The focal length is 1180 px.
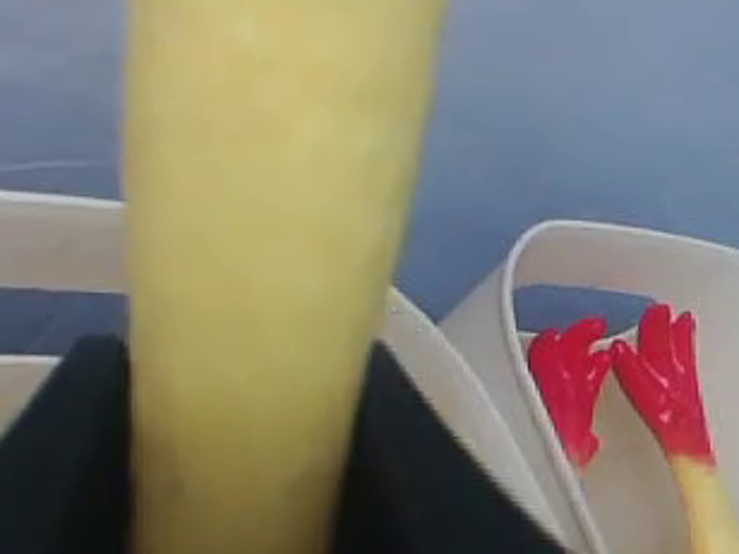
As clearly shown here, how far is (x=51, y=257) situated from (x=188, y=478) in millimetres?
153

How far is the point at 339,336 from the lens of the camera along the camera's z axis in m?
0.089

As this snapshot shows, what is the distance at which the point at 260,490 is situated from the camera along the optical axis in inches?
3.64

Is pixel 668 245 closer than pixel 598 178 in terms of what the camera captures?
Yes

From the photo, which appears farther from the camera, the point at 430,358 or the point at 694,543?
the point at 694,543

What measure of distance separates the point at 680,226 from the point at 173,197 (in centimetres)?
60.9

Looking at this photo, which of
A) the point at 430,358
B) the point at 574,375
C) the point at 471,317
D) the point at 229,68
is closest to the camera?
the point at 229,68

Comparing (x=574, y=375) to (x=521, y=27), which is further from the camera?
(x=521, y=27)

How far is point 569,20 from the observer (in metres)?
0.486

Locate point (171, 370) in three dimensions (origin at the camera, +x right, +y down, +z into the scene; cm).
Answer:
(-1.5, 0.7, 8.9)

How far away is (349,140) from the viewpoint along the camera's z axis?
0.266ft

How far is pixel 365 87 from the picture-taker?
80 mm

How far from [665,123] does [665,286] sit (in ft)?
0.647

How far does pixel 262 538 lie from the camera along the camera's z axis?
3.72 inches

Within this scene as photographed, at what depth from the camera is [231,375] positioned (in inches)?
3.45

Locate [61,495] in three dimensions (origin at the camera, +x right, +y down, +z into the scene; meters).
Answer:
(-0.022, 0.016, 0.086)

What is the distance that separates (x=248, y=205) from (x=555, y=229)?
0.270 metres

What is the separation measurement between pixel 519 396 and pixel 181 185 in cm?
21.4

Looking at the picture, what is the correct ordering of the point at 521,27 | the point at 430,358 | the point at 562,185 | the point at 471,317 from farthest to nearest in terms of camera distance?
the point at 562,185, the point at 521,27, the point at 471,317, the point at 430,358

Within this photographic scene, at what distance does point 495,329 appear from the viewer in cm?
30.4

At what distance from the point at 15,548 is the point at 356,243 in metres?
0.031

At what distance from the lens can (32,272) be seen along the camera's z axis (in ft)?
0.772

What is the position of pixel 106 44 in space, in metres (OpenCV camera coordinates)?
(-0.097, -0.086, 0.427)
